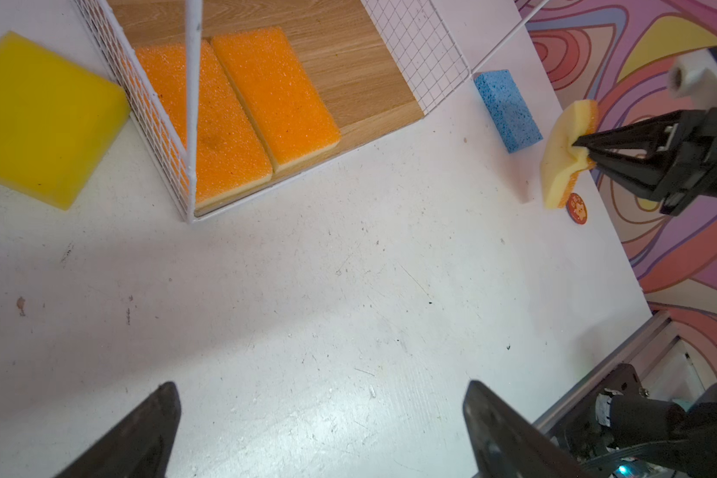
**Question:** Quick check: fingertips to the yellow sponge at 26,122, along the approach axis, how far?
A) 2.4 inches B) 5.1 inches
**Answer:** B)

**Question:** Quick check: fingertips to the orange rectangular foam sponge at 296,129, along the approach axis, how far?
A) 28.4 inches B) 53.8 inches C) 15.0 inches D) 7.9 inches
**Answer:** D)

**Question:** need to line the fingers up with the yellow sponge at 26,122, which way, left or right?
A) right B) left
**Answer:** B)

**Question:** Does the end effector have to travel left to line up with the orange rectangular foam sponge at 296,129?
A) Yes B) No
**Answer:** A)

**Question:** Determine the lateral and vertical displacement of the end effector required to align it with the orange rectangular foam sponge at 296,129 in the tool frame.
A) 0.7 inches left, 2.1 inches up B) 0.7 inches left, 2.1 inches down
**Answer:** A)

